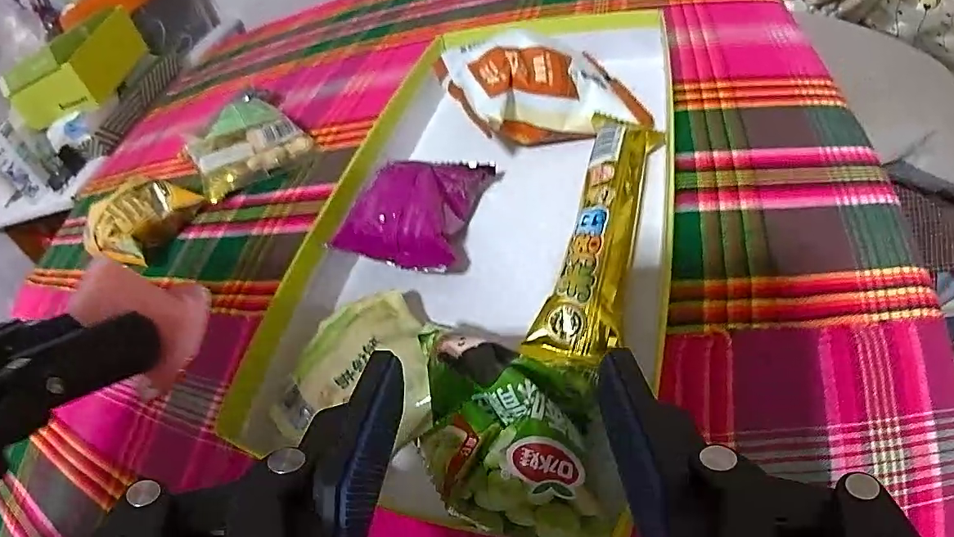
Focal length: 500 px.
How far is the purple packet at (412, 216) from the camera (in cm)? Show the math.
Actual size ~ 4.9 cm
Edge pixels: (398, 267), (428, 162)
Size in the image = sqrt((428 - 398)**2 + (267 - 162)**2) = 109 px
Depth = focal length * actual size / size in the image = 500 * 4.9 / 109 = 22.5 cm
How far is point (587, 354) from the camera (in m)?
0.159
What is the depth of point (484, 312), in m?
0.201
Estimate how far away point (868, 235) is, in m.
0.172
